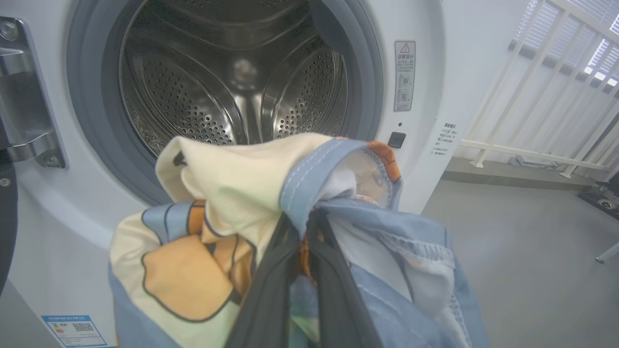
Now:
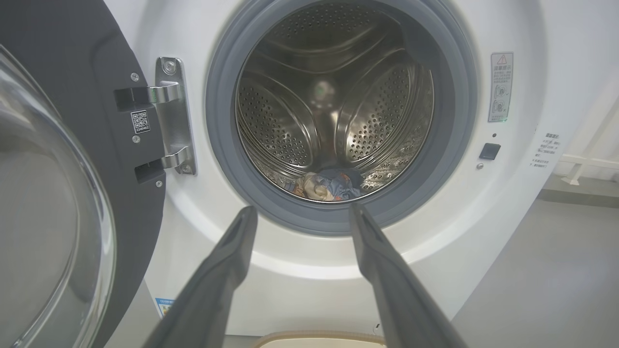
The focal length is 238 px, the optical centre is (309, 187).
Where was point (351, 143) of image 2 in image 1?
[278, 128]
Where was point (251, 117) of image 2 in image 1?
[161, 97]
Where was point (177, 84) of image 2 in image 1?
[21, 53]
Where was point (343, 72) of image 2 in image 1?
[265, 51]
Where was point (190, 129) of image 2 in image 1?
[49, 110]
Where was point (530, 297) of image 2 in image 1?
hidden
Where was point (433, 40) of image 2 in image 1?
[338, 21]
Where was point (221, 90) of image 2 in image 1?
[86, 62]
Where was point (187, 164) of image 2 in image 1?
[52, 155]
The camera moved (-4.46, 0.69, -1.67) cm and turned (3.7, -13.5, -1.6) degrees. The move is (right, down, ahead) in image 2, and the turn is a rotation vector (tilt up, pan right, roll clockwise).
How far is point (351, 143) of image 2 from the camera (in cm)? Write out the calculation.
In image 1: (278, 128)
Lens distortion: small
Without the rotation = (278, 128) rotated by (-3.7, 13.5, 1.6) degrees = (336, 144)
Parallax in x = 336 - 351 = -15 px
Pixels from centre = 336 - 309 = 27 px
Depth = (focal length * move right - pixels from centre * move ahead) / parallax = (238 * (-4.46) - 27 * (-1.67)) / (-15) = (-1061.48 - (-45.09)) / (-15) = -1016.39 / (-15) = 67.8 cm
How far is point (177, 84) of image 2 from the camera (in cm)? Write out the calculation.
In image 1: (21, 53)
Lens distortion: too large to triangulate
Estimated depth ~ 25.6 cm
